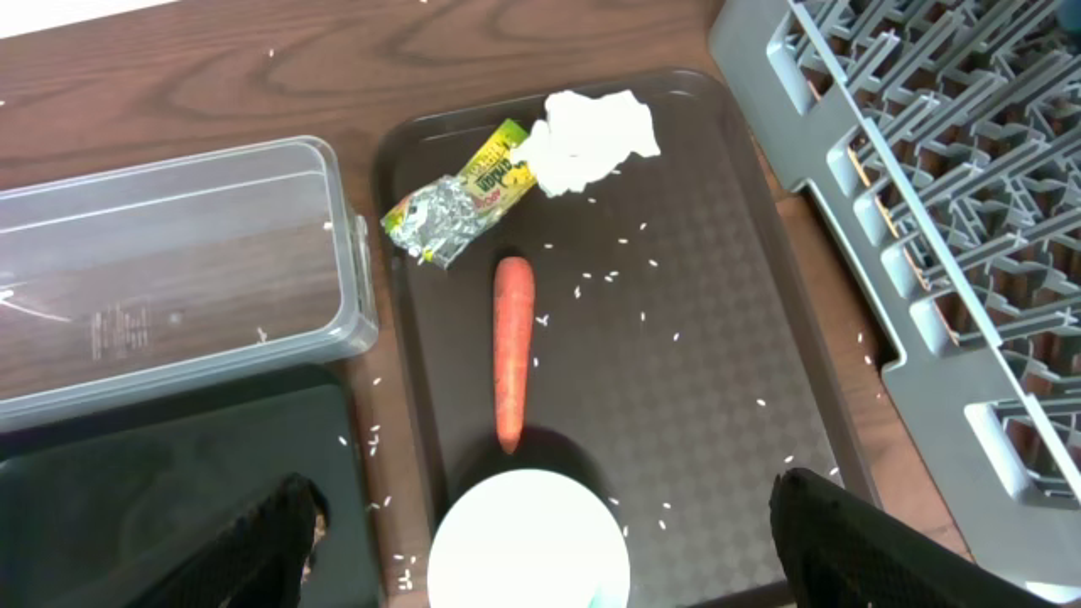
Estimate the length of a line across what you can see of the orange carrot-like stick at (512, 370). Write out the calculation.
Real size ≈ 13.7 cm
Opposite edges: (510, 453), (515, 257)
Size in pixels = √((515 − 510)² + (453 − 257)²) = 196 px
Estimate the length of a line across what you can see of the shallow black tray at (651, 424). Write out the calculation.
Real size ≈ 30.5 cm
Opposite edges: (417, 433), (806, 303)
Size in pixels = √((806 − 417)² + (433 − 303)²) = 410 px
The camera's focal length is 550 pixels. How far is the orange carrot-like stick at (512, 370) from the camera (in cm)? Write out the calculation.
Depth = focal length × real size ÷ size in pixels = 550 × 13.7 ÷ 196 = 38.4 cm
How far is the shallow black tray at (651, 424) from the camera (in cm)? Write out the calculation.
Depth = focal length × real size ÷ size in pixels = 550 × 30.5 ÷ 410 = 40.9 cm
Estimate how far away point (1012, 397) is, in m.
0.312
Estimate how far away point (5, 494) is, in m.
0.371
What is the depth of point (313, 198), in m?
0.384
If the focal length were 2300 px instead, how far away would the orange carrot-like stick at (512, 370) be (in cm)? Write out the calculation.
Depth = focal length × real size ÷ size in pixels = 2300 × 13.7 ÷ 196 = 160.8 cm
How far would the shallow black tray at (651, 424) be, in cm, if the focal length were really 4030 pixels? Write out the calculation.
Depth = focal length × real size ÷ size in pixels = 4030 × 30.5 ÷ 410 = 299.8 cm
